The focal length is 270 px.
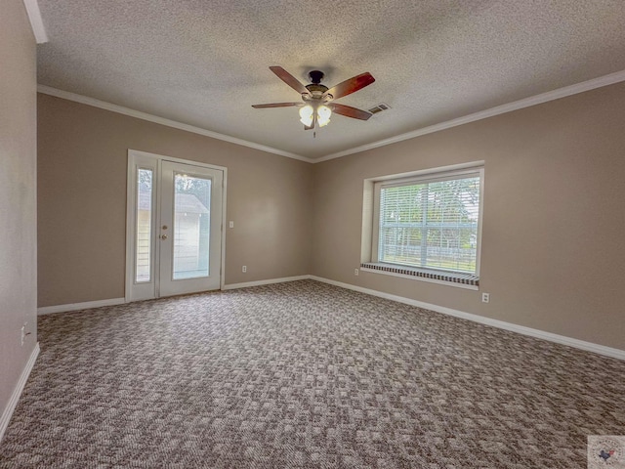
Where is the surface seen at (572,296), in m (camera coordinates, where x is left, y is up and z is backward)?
(-2.68, -0.64, -2.83)

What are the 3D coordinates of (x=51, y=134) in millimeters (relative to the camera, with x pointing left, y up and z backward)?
(3095, 1186, -3246)

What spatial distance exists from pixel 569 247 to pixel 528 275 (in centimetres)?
47

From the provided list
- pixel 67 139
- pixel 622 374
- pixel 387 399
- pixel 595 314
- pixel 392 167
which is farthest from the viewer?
pixel 392 167

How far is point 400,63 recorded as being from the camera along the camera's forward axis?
251cm

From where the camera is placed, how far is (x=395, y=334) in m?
3.01

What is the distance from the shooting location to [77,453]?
135 centimetres

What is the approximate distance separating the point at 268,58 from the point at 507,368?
11.2 feet

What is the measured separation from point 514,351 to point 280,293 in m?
3.19

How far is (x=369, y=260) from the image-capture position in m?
5.10

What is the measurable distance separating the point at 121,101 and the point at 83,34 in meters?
1.36

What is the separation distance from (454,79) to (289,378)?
10.4 ft

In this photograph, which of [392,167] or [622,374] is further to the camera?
[392,167]

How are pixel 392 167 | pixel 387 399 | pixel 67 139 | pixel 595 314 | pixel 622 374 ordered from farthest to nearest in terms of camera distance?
pixel 392 167 > pixel 67 139 > pixel 595 314 > pixel 622 374 > pixel 387 399

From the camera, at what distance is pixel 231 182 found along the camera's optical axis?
4.82 m

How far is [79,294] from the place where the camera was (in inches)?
137

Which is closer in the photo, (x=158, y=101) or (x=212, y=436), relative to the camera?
(x=212, y=436)

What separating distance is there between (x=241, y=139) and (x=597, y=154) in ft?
15.3

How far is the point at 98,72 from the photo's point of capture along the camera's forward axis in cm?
281

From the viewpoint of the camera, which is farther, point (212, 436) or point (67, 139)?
point (67, 139)

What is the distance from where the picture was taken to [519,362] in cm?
243

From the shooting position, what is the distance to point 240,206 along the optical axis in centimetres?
496

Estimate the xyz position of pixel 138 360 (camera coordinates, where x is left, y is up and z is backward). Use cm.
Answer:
(146, -105, -229)
